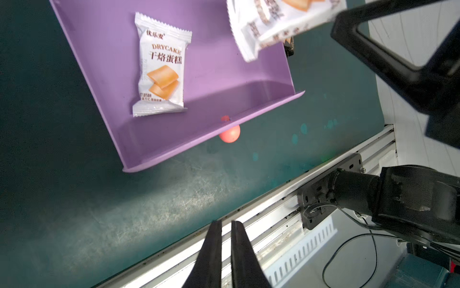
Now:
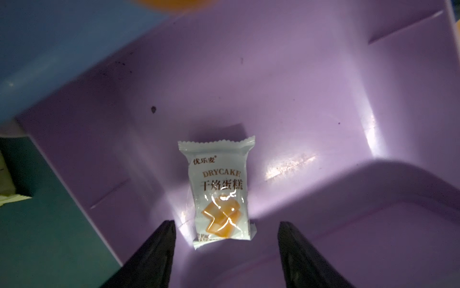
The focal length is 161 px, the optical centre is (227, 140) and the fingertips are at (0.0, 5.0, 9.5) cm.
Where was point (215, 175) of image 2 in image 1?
[162, 49]
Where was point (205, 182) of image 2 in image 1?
[153, 52]
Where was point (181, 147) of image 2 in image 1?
[137, 17]
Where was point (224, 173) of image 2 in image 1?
[169, 50]
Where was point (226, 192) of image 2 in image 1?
[169, 64]
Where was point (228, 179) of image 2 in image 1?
[171, 54]
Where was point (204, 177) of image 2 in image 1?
[152, 48]
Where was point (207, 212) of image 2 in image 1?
[151, 76]
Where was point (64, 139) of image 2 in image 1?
out of view
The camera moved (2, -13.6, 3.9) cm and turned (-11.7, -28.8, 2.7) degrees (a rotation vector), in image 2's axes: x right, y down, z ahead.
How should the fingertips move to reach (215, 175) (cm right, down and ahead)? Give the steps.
Match in image 1: (162, 49)
Lens distortion: small
Corrected for the turn = (162, 49) rotated by (11.7, 28.8, -2.7) degrees = (238, 11)
Parallax in y = 11 - 175 = -164 px
Pixels from centre = 11 - 140 = -129 px
Depth = (focal length · move down - pixels from centre · move ahead) / parallax = (161 · (-13.6) - (-129) · 3.9) / (-164) = (-2189.6 - (-503.1)) / (-164) = -1686.5 / (-164) = 10.3 cm
Right of the camera ≈ -0.7 cm
Down from the camera ≈ 2.1 cm
From the fingertips = (right, down, depth) - fingertips = (-0.7, 2.1, 10.3) - (0.0, 5.0, 9.5) = (-0.7, -2.9, 0.8) cm
Between the fingers? no
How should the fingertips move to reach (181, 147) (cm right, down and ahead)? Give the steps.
Match in image 1: (137, 17)
Lens distortion: small, but non-square pixels can throw off triangulation
Estimated depth ≈ 11.2 cm
Right of the camera = (x - centre x) · depth / focal length = (181 - 227) · 11.2 / 161 = -3.2 cm
Down from the camera = (y - centre y) · depth / focal length = (147 - 140) · 11.2 / 161 = 0.5 cm
From the fingertips = (right, down, depth) - fingertips = (-3.2, 0.5, 11.2) - (0.0, 5.0, 9.5) = (-3.2, -4.5, 1.7) cm
Between the fingers? no
